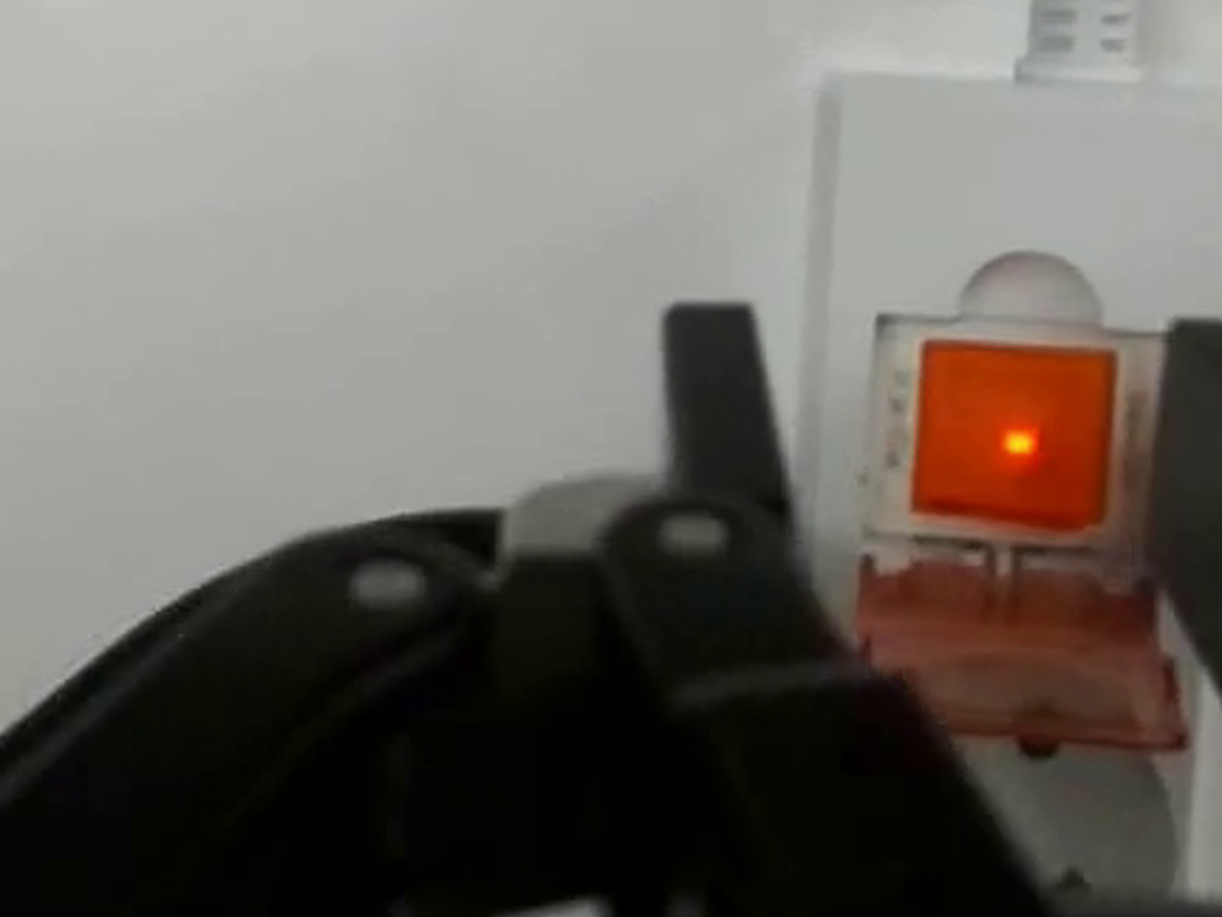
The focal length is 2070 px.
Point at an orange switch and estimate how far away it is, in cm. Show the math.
Position in the image: (1005, 406)
Endpoints: (915, 430), (1110, 442)
Size in the image = √((1110 − 915)² + (442 − 430)²) = 195 px
Actual size ≈ 2.1 cm
Depth = focal length × actual size / size in the image = 2070 × 2.1 / 195 = 22.3 cm
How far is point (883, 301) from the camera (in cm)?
23.5
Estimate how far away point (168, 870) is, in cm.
9.5
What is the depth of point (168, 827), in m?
0.098
